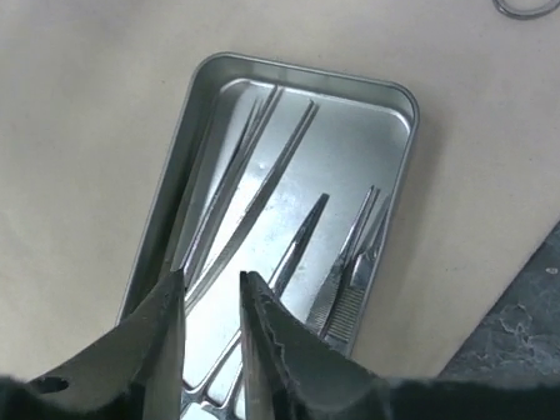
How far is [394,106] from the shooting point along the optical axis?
0.224 metres

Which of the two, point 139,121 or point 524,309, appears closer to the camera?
point 524,309

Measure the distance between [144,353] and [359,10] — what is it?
0.619ft

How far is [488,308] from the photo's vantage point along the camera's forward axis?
0.207 m

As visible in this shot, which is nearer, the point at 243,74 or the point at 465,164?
the point at 465,164

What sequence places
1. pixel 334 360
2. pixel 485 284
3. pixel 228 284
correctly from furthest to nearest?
pixel 228 284 > pixel 485 284 > pixel 334 360

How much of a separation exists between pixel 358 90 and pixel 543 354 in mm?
121

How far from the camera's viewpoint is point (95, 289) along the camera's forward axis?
24.1cm

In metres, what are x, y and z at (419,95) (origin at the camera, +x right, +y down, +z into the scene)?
(0.054, -0.045, 0.223)

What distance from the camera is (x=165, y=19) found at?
24.7 centimetres

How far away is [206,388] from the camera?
0.744 ft

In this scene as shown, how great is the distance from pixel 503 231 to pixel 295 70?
4.04 inches

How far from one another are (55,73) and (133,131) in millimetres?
54

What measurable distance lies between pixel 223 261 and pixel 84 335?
7.5cm

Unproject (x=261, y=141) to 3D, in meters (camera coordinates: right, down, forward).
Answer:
(-0.008, -0.029, 0.233)

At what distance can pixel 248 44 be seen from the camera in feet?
0.783

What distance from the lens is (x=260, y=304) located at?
11.3cm

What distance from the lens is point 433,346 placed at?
209mm

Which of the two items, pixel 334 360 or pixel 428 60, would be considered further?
pixel 428 60

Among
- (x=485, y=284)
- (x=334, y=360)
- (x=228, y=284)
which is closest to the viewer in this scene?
(x=334, y=360)

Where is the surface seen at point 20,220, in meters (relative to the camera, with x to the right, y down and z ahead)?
(-0.127, 0.005, 0.252)

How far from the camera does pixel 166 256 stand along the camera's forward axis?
9.31 inches

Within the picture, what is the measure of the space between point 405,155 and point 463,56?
46 mm
